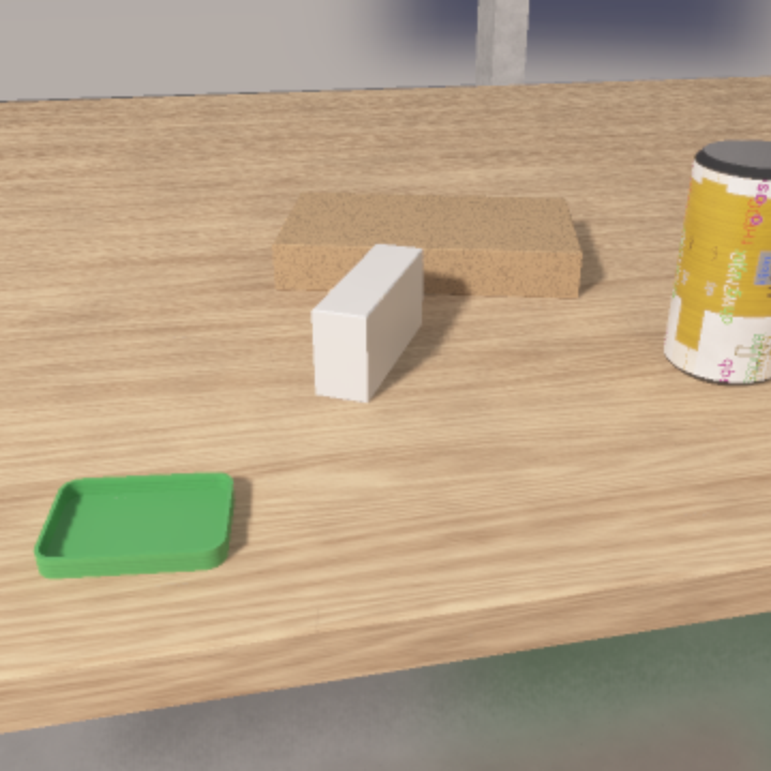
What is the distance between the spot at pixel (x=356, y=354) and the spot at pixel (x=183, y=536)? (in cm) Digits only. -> 13.7
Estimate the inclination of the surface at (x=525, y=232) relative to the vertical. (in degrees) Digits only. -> 90
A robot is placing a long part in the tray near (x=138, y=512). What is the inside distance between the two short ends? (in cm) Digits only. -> 7.2
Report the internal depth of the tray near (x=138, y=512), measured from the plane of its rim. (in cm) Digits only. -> 0.8
